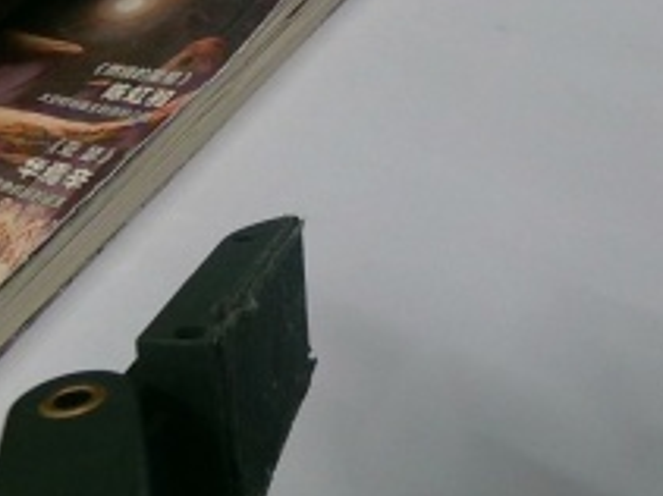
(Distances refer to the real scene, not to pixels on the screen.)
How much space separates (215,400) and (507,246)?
102 millimetres

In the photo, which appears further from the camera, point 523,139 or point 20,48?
point 20,48

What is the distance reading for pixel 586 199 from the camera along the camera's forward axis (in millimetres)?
164

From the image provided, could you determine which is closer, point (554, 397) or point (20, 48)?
point (554, 397)

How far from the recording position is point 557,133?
0.181m

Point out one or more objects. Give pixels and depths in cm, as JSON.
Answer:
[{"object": "magazine", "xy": [58, 136], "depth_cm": 19.9}]

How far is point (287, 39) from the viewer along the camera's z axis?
0.719ft

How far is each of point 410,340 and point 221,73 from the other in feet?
0.321

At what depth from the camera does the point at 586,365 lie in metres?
0.135

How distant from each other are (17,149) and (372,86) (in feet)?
0.325

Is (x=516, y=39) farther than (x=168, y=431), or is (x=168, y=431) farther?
(x=516, y=39)

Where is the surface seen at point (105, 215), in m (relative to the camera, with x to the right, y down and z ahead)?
(-0.054, -0.008, 0.177)

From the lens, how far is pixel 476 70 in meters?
0.204

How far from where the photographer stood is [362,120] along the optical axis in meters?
0.197

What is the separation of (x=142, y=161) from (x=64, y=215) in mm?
23

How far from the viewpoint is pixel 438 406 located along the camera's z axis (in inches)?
5.35

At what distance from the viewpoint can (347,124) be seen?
0.197m

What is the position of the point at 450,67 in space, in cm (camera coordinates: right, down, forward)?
(3.7, -5.6, 20.7)
